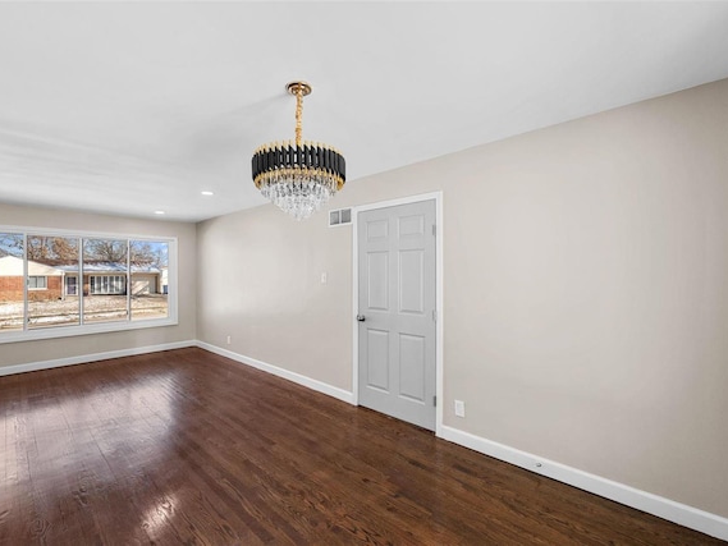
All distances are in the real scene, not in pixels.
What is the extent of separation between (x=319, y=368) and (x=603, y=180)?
332 cm

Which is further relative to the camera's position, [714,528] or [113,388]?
[113,388]

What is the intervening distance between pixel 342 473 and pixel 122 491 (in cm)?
149

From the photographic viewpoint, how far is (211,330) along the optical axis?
6.13 metres

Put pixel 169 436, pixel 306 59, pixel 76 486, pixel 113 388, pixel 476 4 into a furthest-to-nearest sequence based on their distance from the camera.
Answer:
pixel 113 388
pixel 169 436
pixel 76 486
pixel 306 59
pixel 476 4

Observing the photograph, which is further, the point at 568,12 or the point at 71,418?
the point at 71,418

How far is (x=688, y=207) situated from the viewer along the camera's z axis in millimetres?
1944

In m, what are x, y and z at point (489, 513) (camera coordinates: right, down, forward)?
(0.76, 1.46, 2.03)

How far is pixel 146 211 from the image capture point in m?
5.31

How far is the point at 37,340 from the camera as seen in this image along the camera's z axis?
4846 mm

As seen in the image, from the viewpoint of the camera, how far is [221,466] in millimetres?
2475

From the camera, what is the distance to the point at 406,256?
127 inches

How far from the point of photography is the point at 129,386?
4.21 meters

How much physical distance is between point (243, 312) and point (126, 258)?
254 centimetres

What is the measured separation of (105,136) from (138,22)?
4.89ft

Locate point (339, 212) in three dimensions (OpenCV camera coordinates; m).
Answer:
(-0.29, -0.69, 3.80)

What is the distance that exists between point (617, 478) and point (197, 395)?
4.01m

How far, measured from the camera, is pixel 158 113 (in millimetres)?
2108

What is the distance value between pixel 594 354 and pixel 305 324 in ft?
9.98

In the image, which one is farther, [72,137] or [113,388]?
[113,388]

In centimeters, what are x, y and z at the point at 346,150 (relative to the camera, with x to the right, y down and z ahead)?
(-16, -105, 281)

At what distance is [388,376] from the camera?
11.0ft

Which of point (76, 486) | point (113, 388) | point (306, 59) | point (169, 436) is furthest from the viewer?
point (113, 388)
